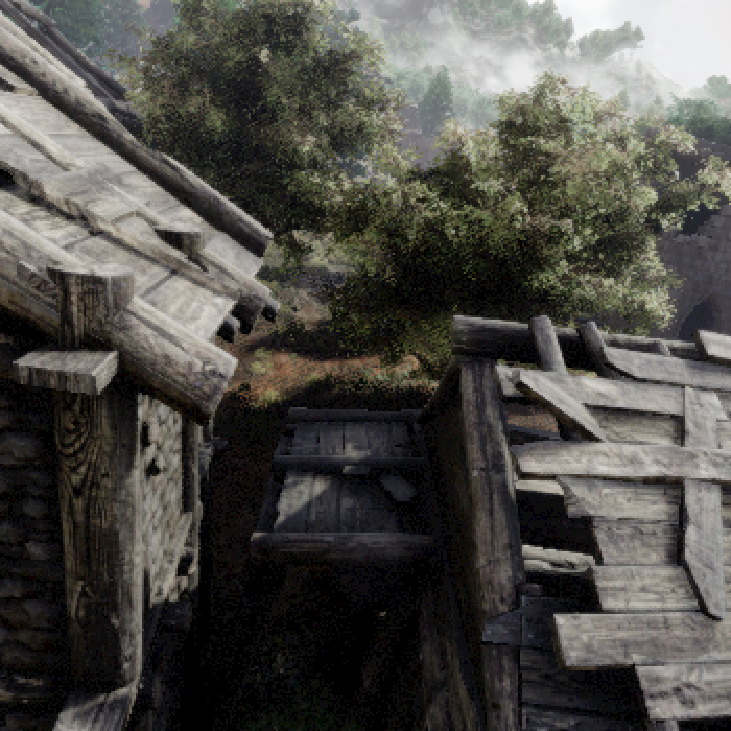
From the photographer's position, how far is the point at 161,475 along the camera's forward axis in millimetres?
6855

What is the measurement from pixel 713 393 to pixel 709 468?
119cm

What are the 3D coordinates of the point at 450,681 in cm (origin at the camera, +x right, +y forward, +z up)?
(82, 616, -308)

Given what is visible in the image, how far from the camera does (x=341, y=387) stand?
19.5 metres

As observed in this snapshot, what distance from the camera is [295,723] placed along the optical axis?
34.1 ft

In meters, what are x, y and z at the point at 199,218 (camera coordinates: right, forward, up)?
(-2.10, 9.00, 1.83)

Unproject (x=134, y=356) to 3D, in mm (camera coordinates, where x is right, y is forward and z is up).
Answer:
(-1581, 4777, 39)

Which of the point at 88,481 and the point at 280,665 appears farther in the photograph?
the point at 280,665

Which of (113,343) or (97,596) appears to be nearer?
(113,343)

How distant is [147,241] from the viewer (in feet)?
20.7

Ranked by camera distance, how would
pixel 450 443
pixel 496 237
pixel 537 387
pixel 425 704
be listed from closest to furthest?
pixel 537 387 → pixel 425 704 → pixel 450 443 → pixel 496 237

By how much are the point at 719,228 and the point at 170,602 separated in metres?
25.2

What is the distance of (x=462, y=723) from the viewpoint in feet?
18.1

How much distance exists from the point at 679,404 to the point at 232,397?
1378cm

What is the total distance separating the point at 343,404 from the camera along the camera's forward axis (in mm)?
18855

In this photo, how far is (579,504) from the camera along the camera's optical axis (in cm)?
536

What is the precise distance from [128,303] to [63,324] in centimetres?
44

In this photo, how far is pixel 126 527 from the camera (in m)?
5.20

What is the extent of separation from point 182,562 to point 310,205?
40.6 feet

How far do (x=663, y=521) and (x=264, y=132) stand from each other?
15266 mm

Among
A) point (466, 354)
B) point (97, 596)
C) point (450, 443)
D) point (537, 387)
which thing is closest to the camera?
point (97, 596)

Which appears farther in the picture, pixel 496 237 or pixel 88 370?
pixel 496 237

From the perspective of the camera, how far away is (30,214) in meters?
5.42
